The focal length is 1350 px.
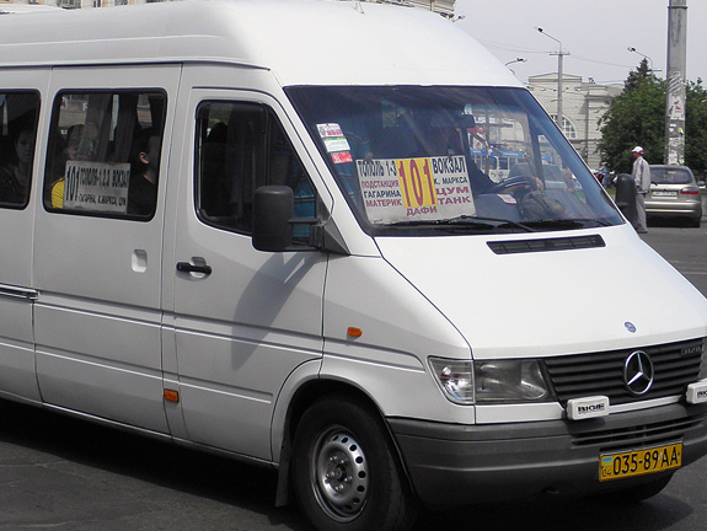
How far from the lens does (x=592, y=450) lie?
552 centimetres

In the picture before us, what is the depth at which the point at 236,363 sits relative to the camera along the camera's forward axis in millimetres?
6222

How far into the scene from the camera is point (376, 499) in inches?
221

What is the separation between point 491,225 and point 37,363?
110 inches

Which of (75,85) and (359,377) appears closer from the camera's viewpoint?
(359,377)

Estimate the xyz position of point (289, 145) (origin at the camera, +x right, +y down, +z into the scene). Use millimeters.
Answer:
(-287, -539, 6055)

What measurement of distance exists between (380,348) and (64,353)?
7.46 feet

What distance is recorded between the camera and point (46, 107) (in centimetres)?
744

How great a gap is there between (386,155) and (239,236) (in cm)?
79

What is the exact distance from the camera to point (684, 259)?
2183 cm

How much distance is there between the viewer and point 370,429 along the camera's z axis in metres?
5.63

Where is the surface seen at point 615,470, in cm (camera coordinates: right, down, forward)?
(106, 83, 562)

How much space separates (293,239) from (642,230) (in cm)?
578

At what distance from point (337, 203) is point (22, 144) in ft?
8.25

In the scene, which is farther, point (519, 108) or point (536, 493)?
point (519, 108)

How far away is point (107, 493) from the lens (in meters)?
6.76

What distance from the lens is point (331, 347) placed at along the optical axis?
19.0ft

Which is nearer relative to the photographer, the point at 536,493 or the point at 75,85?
the point at 536,493

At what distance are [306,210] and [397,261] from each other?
1.85 feet

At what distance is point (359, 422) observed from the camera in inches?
224

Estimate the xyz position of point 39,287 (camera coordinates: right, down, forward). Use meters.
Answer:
(-1.70, 0.12, 7.27)
